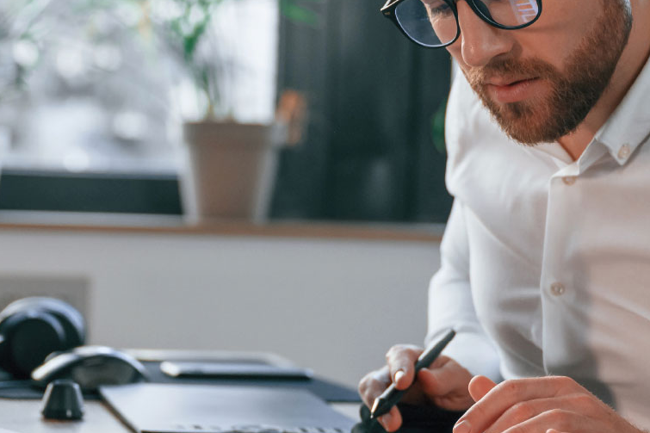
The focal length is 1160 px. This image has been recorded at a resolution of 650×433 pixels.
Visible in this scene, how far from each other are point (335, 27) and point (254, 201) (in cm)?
48

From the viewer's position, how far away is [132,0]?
2.59 metres

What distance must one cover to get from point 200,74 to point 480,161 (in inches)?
42.7

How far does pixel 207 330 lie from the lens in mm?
2385

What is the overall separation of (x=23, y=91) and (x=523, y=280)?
155 cm

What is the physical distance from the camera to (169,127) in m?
2.68

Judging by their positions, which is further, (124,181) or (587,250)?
(124,181)

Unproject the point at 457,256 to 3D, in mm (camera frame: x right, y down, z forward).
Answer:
(195, 58, 1705)

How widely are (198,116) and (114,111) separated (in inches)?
11.9

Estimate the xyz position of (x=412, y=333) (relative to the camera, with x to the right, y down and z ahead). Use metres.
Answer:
(0.18, 0.24, 2.41)

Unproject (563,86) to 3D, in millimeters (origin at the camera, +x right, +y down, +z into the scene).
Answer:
(248, -135, 1202)

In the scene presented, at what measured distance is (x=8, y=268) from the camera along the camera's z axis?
2342 millimetres

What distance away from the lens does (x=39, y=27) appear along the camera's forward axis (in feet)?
8.56

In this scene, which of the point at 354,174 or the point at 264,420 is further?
the point at 354,174

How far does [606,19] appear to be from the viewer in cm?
121

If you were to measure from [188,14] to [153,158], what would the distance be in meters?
0.39

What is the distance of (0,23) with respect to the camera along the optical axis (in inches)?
101

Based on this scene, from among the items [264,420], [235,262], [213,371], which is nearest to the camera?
[264,420]

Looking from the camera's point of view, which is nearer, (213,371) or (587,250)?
(587,250)

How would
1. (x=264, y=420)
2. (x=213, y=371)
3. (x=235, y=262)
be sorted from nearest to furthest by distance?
(x=264, y=420), (x=213, y=371), (x=235, y=262)

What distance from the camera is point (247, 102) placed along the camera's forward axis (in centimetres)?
271

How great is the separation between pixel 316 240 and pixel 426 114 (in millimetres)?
461

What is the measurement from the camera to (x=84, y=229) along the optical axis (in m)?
2.35
